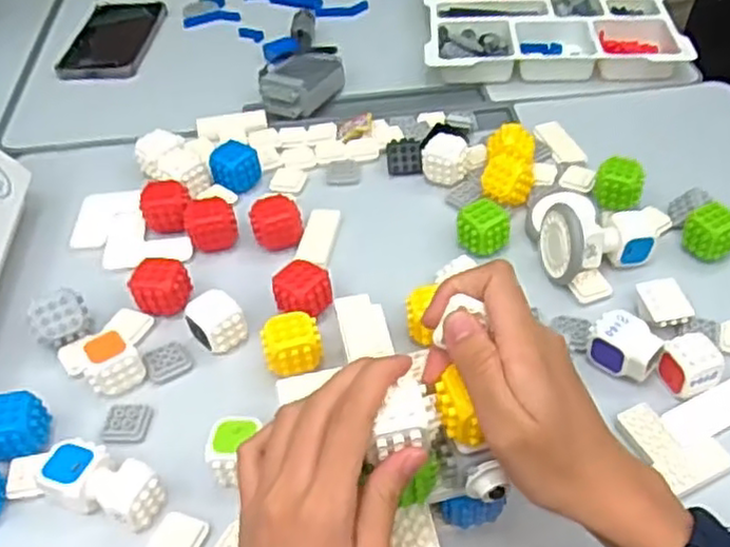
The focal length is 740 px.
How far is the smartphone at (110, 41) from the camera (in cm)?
83.4
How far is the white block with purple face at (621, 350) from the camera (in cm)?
49.7
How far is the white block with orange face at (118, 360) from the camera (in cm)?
49.6
